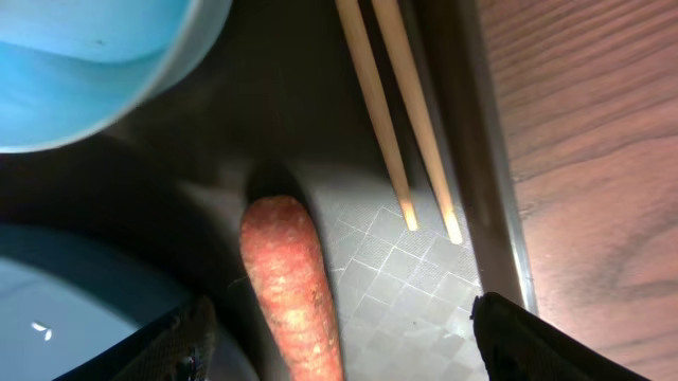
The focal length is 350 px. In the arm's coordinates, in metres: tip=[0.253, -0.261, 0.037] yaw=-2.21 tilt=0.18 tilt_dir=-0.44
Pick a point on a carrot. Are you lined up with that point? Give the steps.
Carrot: pixel (279, 237)
Spot straight below the gripper: (343, 245)
Error right in the picture ≈ -0.022 m
Error up in the picture ≈ 0.011 m
Picture right, in the arm's axes = (cos(yaw), sin(yaw)) = (cos(-2.21), sin(-2.21)) = (-0.597, -0.803)
Picture up, in the arm's axes = (-sin(yaw), cos(yaw)) = (0.803, -0.597)
Move = error right × picture right + error up × picture up = -0.022 × (-0.597, -0.803) + 0.011 × (0.803, -0.597) = (0.022, 0.011) m
Target = tip + move = (0.253, -0.261) + (0.022, 0.011) = (0.275, -0.250) m
Distance to move = √(0.022² + 0.011²) = 0.025 m
Lined up (within 0.02 m)? 0.025 ≥ 0.02, so no
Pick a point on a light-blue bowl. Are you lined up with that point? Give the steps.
Light-blue bowl: pixel (71, 86)
Spot straight below the gripper: (343, 245)
Error right in the picture ≈ -0.086 m
Error up in the picture ≈ 0.060 m
Picture right, in the arm's axes = (cos(yaw), sin(yaw)) = (cos(-2.21), sin(-2.21)) = (-0.597, -0.803)
Picture up, in the arm's axes = (-sin(yaw), cos(yaw)) = (0.803, -0.597)
Move = error right × picture right + error up × picture up = -0.086 × (-0.597, -0.803) + 0.060 × (0.803, -0.597) = (0.100, 0.033) m
Target = tip + move = (0.253, -0.261) + (0.100, 0.033) = (0.353, -0.228) m
Distance to move = √(0.100² + 0.033²) = 0.105 m
Lined up (within 0.02 m)? 0.105 ≥ 0.02, so no
